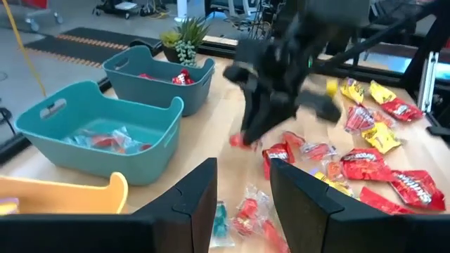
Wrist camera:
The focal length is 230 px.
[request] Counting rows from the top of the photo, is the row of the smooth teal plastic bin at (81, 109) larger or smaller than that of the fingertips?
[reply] smaller
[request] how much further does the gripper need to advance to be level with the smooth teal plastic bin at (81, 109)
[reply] approx. 28.4 cm
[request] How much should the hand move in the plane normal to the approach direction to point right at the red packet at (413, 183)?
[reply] 27.5 cm to the right / 14.2 cm down
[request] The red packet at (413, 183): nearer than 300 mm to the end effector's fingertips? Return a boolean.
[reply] false
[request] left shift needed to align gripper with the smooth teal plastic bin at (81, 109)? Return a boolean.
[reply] true
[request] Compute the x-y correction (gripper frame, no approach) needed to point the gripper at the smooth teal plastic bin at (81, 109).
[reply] 26.4 cm to the left / 4.9 cm down
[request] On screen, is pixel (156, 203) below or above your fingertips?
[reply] below
